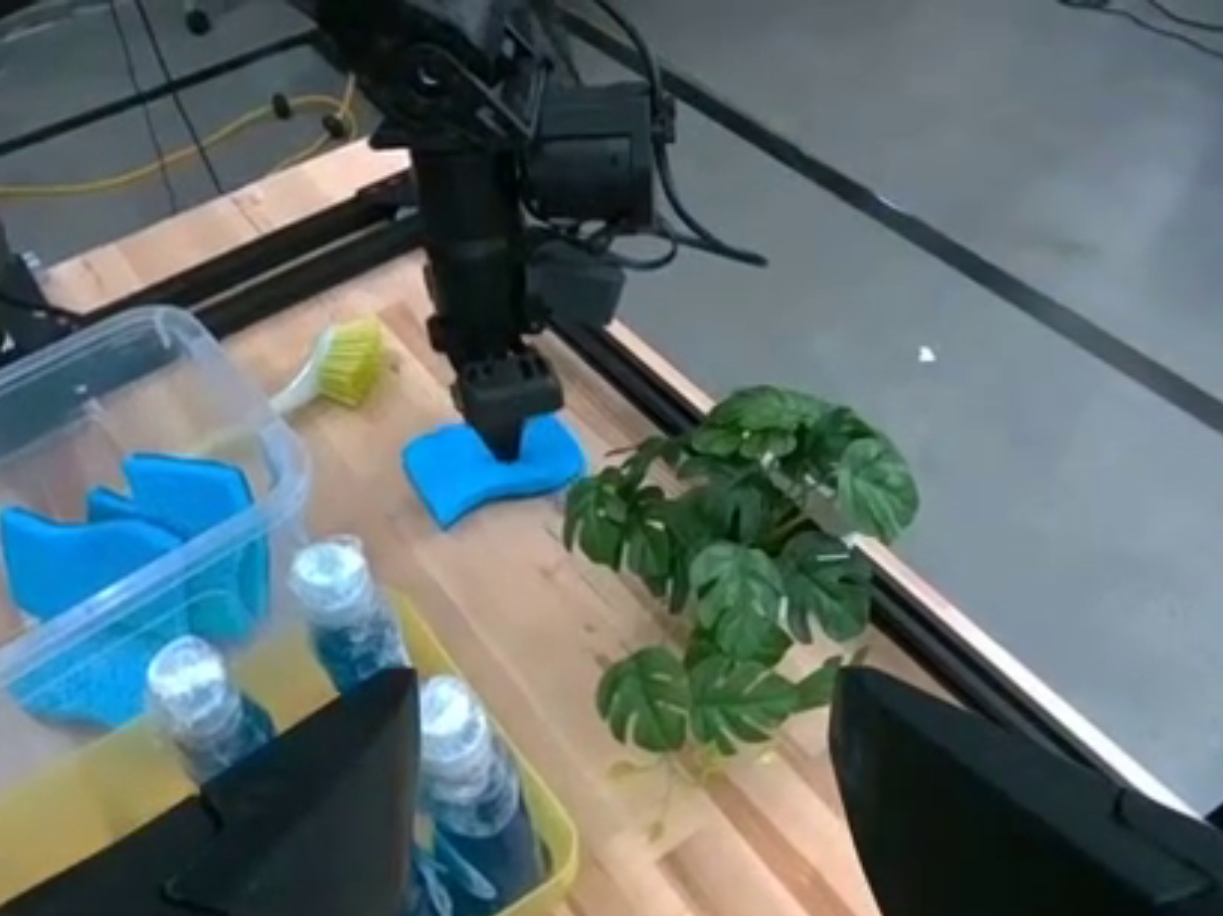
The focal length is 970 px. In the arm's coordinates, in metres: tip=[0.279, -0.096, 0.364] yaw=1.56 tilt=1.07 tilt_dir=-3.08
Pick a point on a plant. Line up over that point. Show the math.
Plant: at (726, 547)
Going straight down, the gripper lands: below the picture
Error right in the picture ≈ 0.039 m
Error up in the picture ≈ 0.235 m
Picture right, in the arm's axes = (cos(yaw), sin(yaw)) = (cos(1.56), sin(1.56)) = (0.011, 1.000)
Picture up, in the arm's axes = (-sin(yaw), cos(yaw)) = (-1.000, 0.011)
Move = error right × picture right + error up × picture up = 0.039 × (0.011, 1.000) + 0.235 × (-1.000, 0.011) = (-0.235, 0.042) m
Goal = tip + move = (0.279, -0.096) + (-0.235, 0.042) = (0.044, -0.054) m
Length of the move = √((-0.235)² + 0.042²) = 0.239 m
Lined up before moving (within 0.02 m)? 0.239 ≥ 0.02, so no
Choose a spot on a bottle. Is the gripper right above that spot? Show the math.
Bottle: at (216, 720)
Going straight down, the gripper lands: below the picture
Error right in the picture ≈ -0.166 m
Error up in the picture ≈ 0.129 m
Picture right, in the arm's axes = (cos(yaw), sin(yaw)) = (cos(1.56), sin(1.56)) = (0.011, 1.000)
Picture up, in the arm's axes = (-sin(yaw), cos(yaw)) = (-1.000, 0.011)
Move = error right × picture right + error up × picture up = -0.166 × (0.011, 1.000) + 0.129 × (-1.000, 0.011) = (-0.131, -0.165) m
Goal = tip + move = (0.279, -0.096) + (-0.131, -0.165) = (0.148, -0.261) m
Length of the move = √((-0.131)² + (-0.165)²) = 0.211 m
Lined up (within 0.02 m)? 0.211 ≥ 0.02, so no
